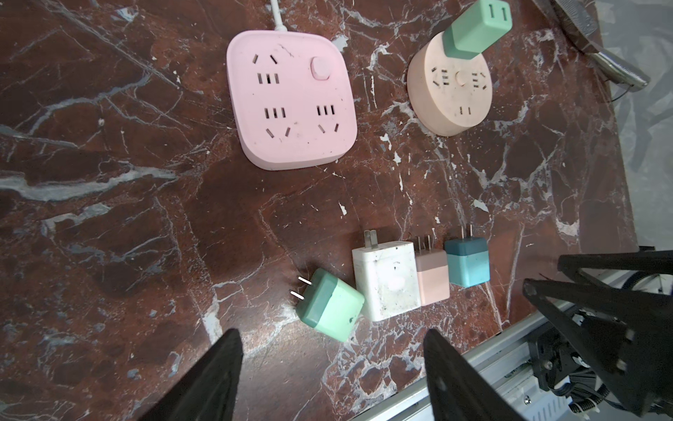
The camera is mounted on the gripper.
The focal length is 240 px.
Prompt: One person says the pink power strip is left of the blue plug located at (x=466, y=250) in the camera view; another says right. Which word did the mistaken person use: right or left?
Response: Right

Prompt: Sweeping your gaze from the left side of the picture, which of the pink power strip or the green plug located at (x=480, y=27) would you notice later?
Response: The green plug

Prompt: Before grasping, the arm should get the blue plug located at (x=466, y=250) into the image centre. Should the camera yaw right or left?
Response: Right

